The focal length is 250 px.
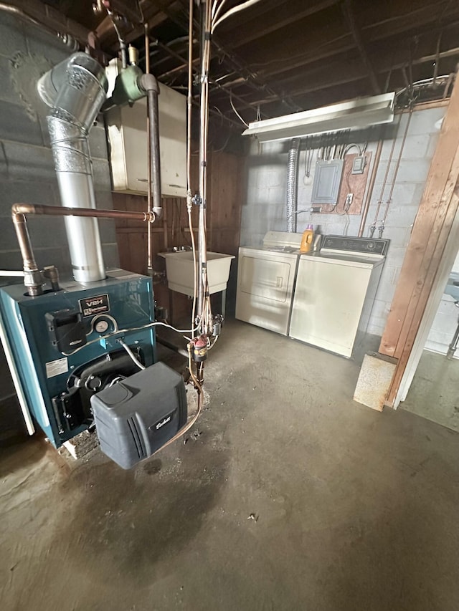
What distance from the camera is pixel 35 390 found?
1220 mm

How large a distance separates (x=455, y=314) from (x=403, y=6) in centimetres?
238

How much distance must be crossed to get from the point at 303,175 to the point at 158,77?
1.76m

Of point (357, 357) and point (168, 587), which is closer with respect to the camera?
point (168, 587)

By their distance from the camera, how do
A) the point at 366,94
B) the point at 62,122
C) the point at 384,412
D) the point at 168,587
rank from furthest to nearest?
1. the point at 366,94
2. the point at 384,412
3. the point at 62,122
4. the point at 168,587

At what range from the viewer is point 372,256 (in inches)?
100.0

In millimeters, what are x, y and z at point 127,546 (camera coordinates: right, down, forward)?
(-421, 996, 1029)

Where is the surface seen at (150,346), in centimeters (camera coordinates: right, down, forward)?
(-48, 25, 153)

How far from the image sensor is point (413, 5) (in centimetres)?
130

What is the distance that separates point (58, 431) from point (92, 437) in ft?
0.74

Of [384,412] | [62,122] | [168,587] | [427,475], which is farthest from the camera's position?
[384,412]

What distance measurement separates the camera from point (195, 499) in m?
1.21

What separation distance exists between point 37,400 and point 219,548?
108cm

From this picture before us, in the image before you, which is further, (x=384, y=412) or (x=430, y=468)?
(x=384, y=412)

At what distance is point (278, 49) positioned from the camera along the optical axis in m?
1.69

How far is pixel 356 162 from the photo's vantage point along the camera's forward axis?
2.61 metres

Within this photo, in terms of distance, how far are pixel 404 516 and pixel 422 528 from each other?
0.23 ft

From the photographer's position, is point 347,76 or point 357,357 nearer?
point 347,76

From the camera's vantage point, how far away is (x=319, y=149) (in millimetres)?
2783

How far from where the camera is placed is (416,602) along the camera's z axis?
91 cm

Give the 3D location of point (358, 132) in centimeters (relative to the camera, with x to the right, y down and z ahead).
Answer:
(133, -177, 256)

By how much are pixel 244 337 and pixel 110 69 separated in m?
2.35

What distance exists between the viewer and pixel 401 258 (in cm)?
257
